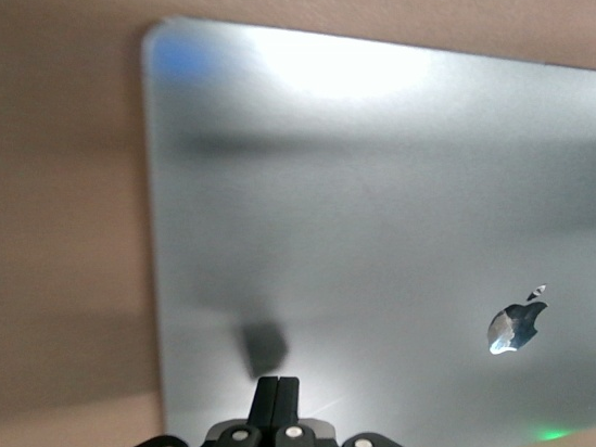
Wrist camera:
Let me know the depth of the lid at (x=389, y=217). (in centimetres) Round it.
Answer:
15
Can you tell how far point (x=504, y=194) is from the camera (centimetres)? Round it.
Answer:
16
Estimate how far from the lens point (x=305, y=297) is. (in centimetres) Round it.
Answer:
16
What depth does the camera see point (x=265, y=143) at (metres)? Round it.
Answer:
0.13
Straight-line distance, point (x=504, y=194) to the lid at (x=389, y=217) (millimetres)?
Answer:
48
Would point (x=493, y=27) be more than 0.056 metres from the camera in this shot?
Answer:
Yep
